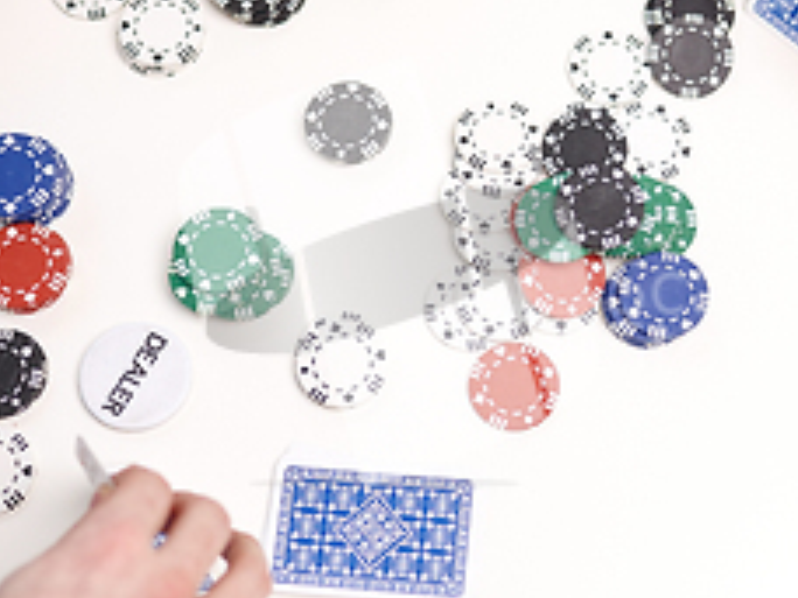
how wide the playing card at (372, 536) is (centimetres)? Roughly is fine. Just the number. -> 5
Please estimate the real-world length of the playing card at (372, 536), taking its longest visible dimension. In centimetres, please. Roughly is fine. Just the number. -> 8
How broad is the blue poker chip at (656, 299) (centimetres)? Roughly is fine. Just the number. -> 4
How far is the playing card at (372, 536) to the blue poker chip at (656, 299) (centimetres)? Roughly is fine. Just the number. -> 15
